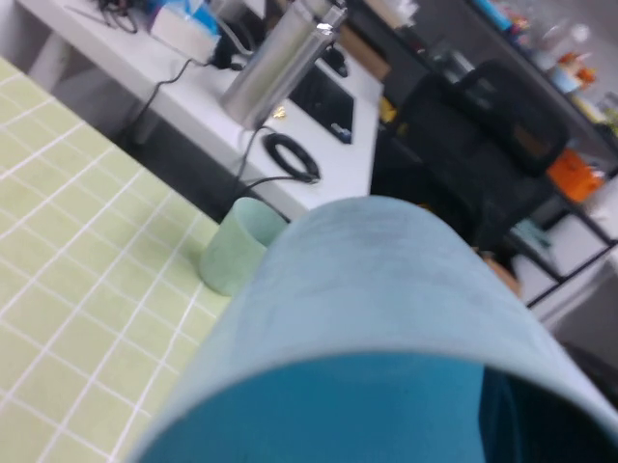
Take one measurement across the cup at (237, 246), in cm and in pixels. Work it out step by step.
True size: about 11.6 cm
Edge pixels: (210, 287), (266, 205)
Apparent size = sqrt((266 - 210)^2 + (287 - 205)^2) = 99 px
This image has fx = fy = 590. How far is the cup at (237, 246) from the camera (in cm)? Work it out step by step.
Distance = focal length * true size / apparent size = 590 * 11.6 / 99 = 69.1 cm
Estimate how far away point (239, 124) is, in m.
1.118
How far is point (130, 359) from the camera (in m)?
0.516
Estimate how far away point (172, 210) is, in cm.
73.5
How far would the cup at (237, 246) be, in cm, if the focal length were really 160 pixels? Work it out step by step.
Distance = focal length * true size / apparent size = 160 * 11.6 / 99 = 18.7 cm
